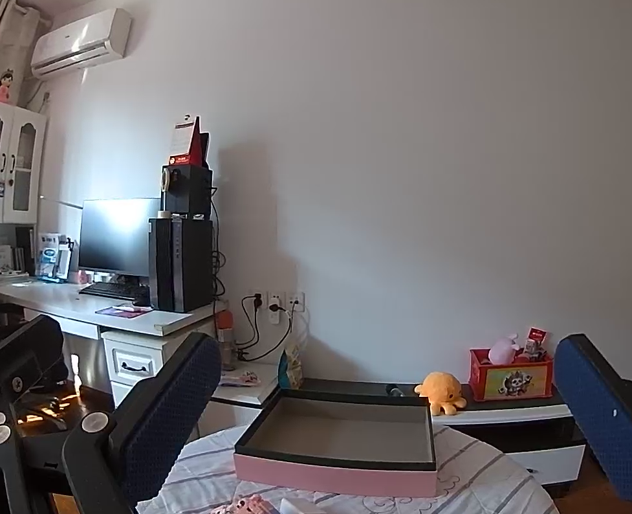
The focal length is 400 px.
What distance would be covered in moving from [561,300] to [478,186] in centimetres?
64.3

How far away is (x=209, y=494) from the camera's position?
46.7cm

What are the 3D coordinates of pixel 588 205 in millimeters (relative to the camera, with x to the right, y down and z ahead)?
(1222, -217, 1484)

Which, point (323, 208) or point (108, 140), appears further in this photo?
point (108, 140)

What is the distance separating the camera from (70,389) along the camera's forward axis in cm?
215.4

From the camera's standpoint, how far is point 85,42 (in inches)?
72.66

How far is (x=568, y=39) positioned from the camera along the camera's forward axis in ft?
4.786

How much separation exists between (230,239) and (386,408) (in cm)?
129.8

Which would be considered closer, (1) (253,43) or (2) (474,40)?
(2) (474,40)

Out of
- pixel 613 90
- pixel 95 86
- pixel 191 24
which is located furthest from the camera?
pixel 95 86

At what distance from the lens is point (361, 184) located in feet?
5.577

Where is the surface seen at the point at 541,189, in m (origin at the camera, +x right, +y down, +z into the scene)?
(0.982, -0.289, 1.534)

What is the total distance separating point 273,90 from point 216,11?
653mm

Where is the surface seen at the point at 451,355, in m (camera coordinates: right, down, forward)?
(0.579, 0.438, 1.638)

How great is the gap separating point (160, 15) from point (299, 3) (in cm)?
88.3

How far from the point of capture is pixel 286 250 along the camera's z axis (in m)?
1.775

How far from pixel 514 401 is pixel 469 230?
75.1cm

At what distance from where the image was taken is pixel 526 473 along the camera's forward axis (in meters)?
0.478

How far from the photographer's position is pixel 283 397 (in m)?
0.736

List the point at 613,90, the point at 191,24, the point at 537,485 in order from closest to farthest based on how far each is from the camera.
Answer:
the point at 537,485 < the point at 613,90 < the point at 191,24

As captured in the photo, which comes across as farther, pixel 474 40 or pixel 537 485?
pixel 474 40

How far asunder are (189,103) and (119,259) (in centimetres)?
84.7

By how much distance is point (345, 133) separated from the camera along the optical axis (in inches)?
67.33
